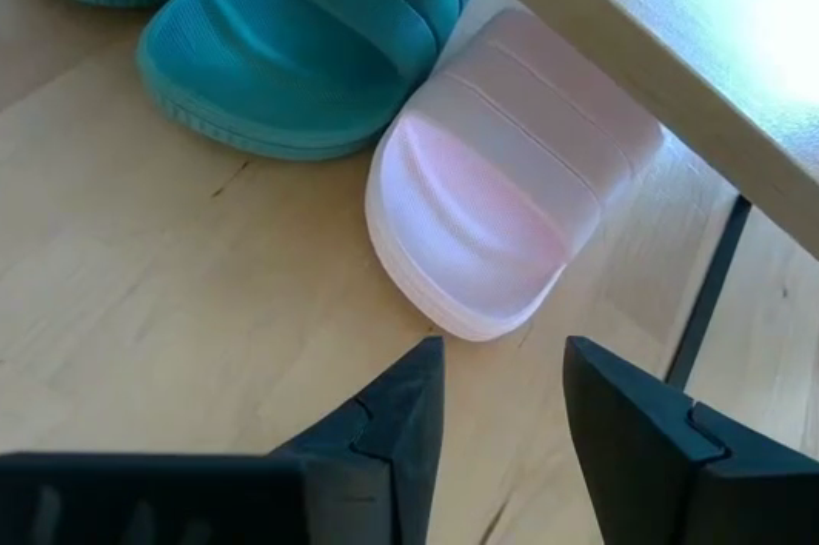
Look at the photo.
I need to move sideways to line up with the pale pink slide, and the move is 0.019m to the right.
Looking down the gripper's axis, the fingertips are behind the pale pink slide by 0.109m.
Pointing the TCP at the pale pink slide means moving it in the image up.
